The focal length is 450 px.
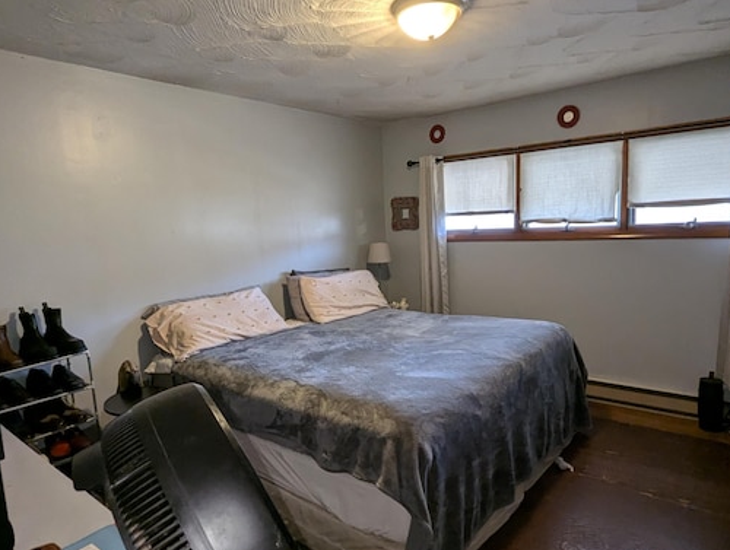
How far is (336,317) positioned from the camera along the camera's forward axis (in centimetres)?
342

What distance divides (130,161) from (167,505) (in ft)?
9.48

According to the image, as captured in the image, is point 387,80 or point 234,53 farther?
point 387,80

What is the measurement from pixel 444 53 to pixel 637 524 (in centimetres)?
257

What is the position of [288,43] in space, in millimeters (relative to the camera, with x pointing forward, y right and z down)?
(2360, -384, -1169)

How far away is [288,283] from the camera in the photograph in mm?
3641

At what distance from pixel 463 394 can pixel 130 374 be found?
6.43 ft

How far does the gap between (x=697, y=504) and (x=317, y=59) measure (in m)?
3.00

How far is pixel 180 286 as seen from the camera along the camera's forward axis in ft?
10.1

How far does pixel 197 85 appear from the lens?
10.1ft

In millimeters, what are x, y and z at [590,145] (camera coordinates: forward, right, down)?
(3371, 1680, -961)

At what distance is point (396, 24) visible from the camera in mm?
2172

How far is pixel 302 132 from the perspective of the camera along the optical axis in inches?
152

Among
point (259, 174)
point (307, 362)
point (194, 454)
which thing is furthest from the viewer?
point (259, 174)

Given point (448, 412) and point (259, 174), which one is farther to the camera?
point (259, 174)

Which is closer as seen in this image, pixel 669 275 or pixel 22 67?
pixel 22 67

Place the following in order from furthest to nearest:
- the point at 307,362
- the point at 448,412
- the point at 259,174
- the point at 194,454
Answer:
the point at 259,174, the point at 307,362, the point at 448,412, the point at 194,454

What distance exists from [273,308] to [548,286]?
218 centimetres

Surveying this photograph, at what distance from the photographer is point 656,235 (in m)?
3.12

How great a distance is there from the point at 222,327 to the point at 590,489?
2.27 metres

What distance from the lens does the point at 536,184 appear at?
12.0ft

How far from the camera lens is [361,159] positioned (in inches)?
173

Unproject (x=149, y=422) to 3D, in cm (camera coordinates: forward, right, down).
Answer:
(44, -21, 14)
